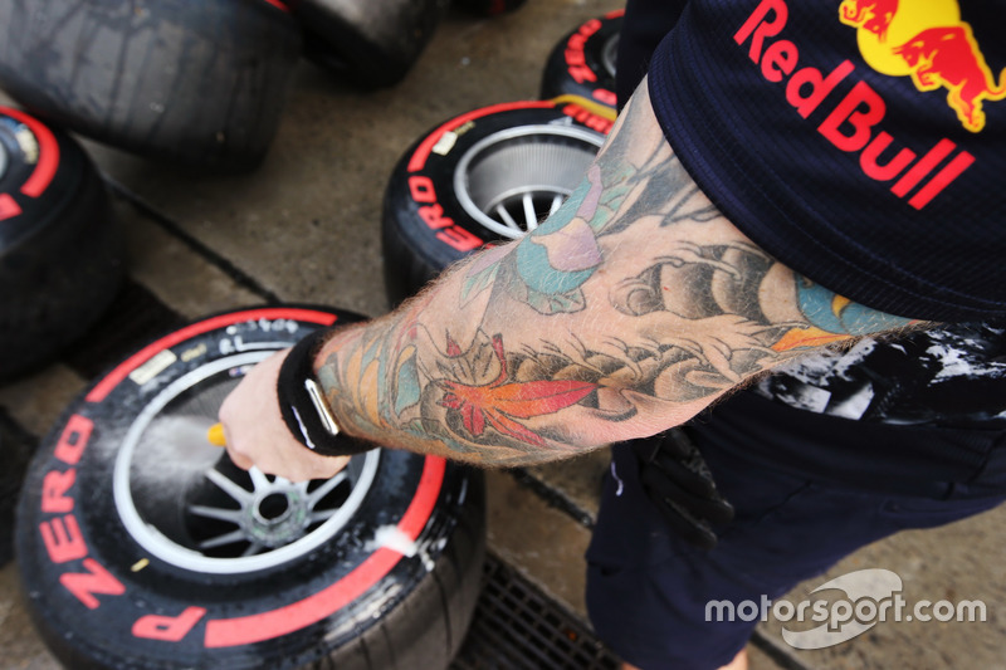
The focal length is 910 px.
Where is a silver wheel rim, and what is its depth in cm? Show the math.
Pixel: (242, 499)
Edges: (118, 451), (337, 529)
Apparent size = √((337 - 118)² + (529 - 451)²) = 232 px
Physical size ≈ 33.3 cm
Distance = focal length · physical size / apparent size = 910 · 33.3 / 232 = 130.6 cm
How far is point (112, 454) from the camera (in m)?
1.256
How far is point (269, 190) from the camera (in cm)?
201.9
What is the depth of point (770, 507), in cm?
100.1
